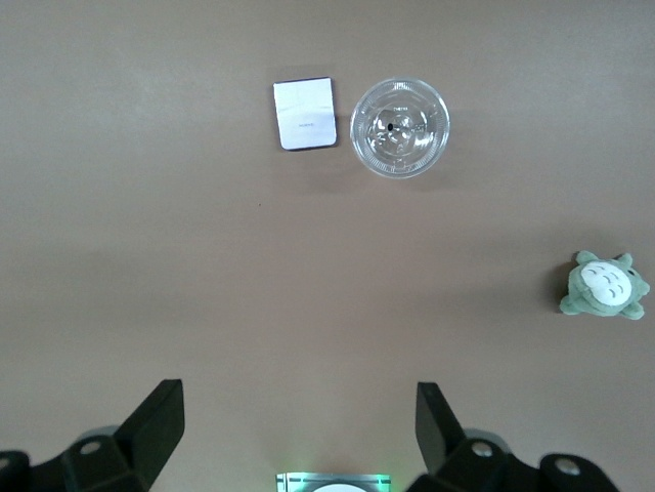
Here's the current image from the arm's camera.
So how far away from us is the grey-green plush at (604, 287) in this picture in mm?

507

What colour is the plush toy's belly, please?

White

From where the camera sits, does the spot at (342, 415) lie nearer than the spot at (302, 131)?

No.

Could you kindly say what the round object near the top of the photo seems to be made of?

Clear glass or plastic

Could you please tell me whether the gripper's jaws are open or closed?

Open

So how far away from us is the spot at (305, 113) in this picture in mm?

521

I'd like to know the distance between the spot at (102, 446) and the grey-green plush at (604, 287). Use mm.

577

